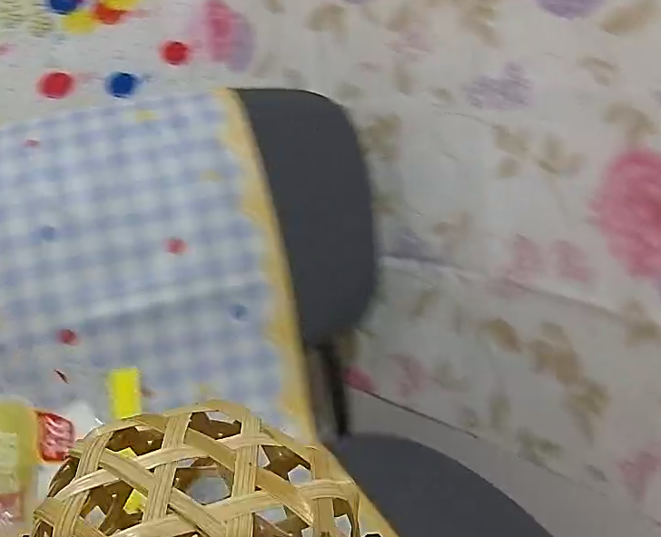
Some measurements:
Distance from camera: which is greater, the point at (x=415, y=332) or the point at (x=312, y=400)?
The point at (x=415, y=332).
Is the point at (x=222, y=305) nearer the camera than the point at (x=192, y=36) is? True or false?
True.
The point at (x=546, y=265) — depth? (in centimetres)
Around 52.3 cm.
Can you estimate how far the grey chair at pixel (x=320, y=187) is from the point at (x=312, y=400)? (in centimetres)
Around 21.7 cm.
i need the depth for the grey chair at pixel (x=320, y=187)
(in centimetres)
Around 55.6 cm.
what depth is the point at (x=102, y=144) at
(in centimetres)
Around 49.8 cm.
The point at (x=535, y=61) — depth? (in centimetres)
Around 48.6 cm.
